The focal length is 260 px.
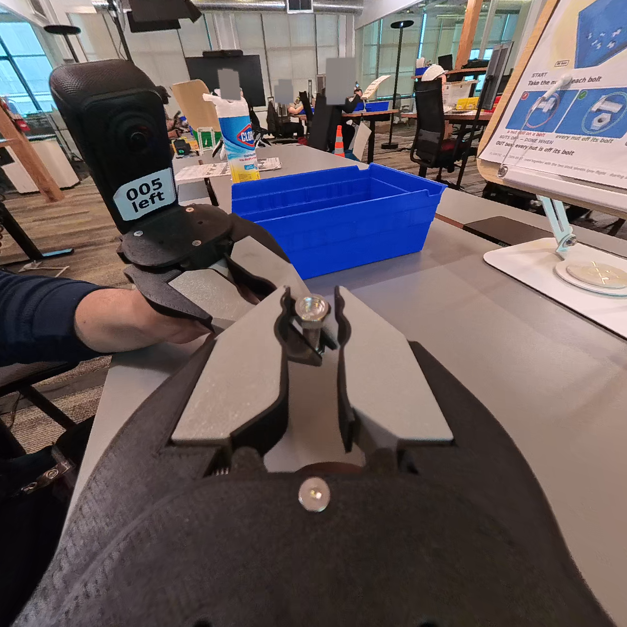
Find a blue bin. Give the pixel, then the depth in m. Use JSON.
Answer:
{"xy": [339, 220], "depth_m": 0.345}

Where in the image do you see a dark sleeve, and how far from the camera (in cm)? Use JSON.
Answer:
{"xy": [37, 312], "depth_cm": 27.9}

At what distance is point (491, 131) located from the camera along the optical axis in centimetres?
35.0

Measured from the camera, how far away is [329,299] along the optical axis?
0.35 meters

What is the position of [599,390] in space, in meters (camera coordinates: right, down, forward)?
(0.246, 0.066, 0.226)

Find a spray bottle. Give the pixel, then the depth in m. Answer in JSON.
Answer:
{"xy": [237, 135], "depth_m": 0.696}

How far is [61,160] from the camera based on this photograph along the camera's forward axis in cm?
420.8

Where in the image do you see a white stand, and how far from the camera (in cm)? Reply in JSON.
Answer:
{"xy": [556, 261], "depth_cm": 38.3}

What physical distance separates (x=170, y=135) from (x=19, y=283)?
2.59m

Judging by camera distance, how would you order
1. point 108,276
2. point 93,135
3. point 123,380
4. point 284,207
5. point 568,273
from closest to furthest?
1. point 93,135
2. point 123,380
3. point 568,273
4. point 284,207
5. point 108,276

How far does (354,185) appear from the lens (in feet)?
1.75

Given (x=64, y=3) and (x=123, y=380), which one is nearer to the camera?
(x=123, y=380)

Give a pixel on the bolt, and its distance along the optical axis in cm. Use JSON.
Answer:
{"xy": [313, 334], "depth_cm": 13.8}

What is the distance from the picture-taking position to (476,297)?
335 mm

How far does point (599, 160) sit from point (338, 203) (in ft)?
1.23

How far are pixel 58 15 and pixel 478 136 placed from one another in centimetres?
705.8

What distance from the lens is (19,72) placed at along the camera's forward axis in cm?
456.4

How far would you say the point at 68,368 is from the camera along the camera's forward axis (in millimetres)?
395

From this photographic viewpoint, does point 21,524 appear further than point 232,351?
Yes

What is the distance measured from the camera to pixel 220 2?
16.368ft

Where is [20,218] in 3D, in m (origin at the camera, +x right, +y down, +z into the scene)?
(-3.776, -1.217, 3.385)

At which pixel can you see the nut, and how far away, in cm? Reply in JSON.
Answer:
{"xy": [311, 308], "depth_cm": 12.6}

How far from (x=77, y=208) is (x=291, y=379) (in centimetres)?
486.2
